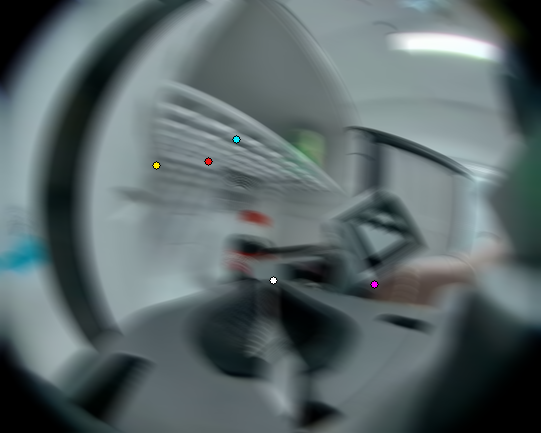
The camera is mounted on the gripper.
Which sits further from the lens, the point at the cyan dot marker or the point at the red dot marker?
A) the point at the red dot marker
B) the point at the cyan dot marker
A) the point at the red dot marker
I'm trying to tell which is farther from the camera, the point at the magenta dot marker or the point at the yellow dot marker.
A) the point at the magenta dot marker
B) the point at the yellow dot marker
B) the point at the yellow dot marker
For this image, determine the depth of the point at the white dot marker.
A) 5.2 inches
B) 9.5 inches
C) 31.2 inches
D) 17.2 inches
A) 5.2 inches
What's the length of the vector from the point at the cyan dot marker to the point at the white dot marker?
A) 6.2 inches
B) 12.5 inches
A) 6.2 inches
